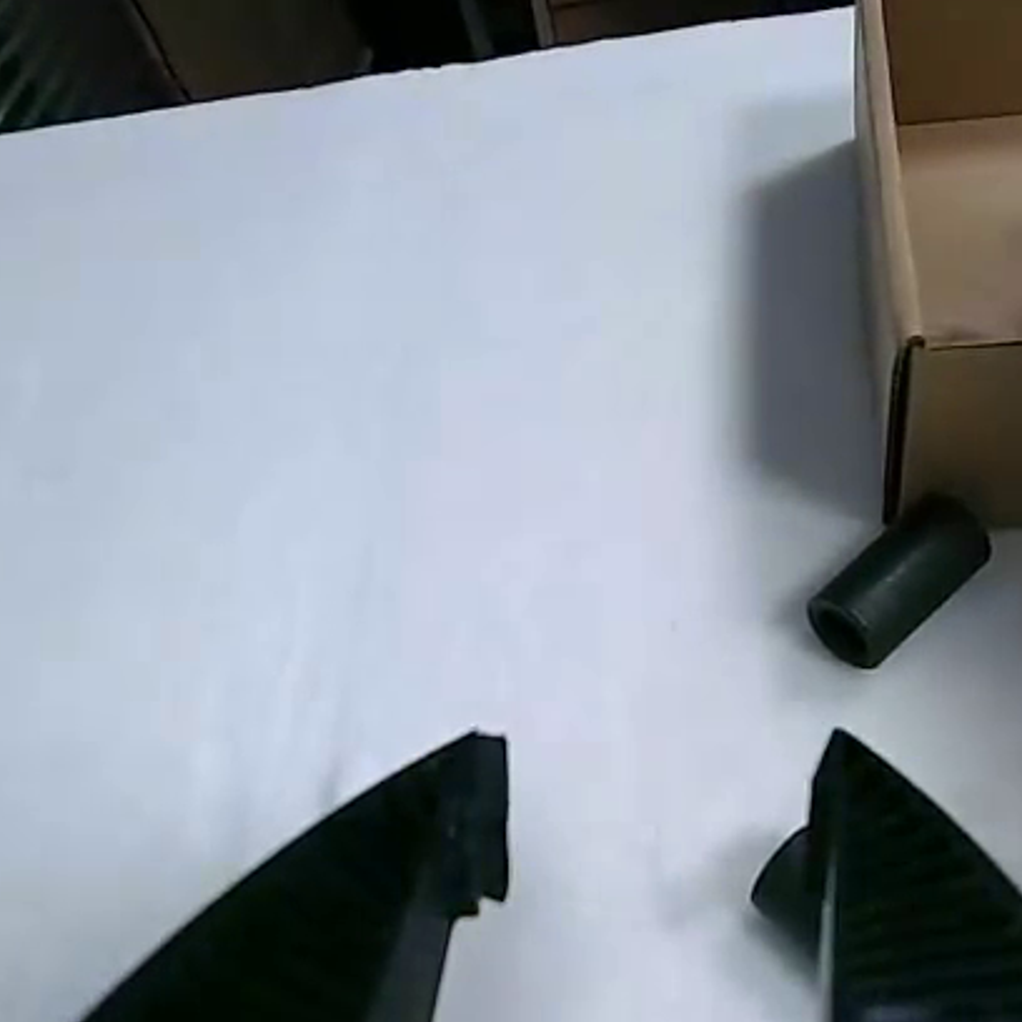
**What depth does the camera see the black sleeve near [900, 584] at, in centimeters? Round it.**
That's 21 cm.

